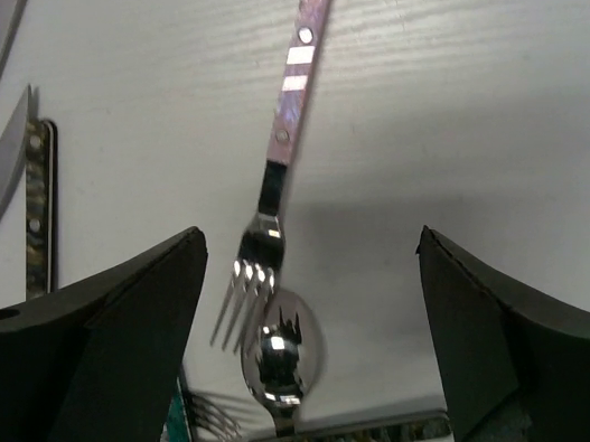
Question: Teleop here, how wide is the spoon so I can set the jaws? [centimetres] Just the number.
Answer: 4.3

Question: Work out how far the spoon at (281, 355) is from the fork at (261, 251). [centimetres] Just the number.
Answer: 5.7

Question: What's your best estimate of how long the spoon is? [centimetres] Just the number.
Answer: 6.1

